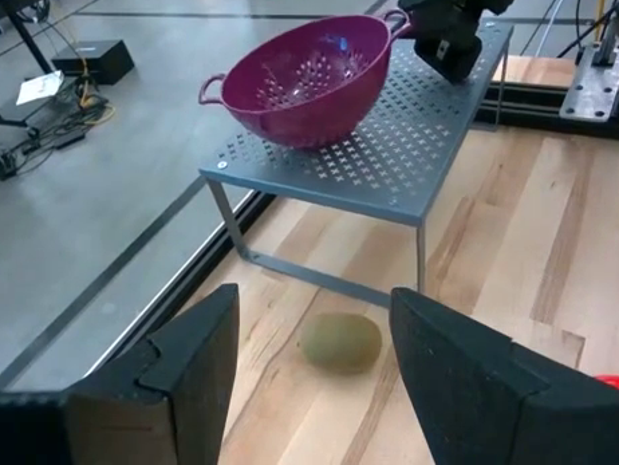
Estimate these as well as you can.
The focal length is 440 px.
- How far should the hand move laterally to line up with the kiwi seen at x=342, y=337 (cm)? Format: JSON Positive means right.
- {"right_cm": 4.5}
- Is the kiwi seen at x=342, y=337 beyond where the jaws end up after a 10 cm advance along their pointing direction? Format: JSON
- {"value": true}
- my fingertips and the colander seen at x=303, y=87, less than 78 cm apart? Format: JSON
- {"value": true}
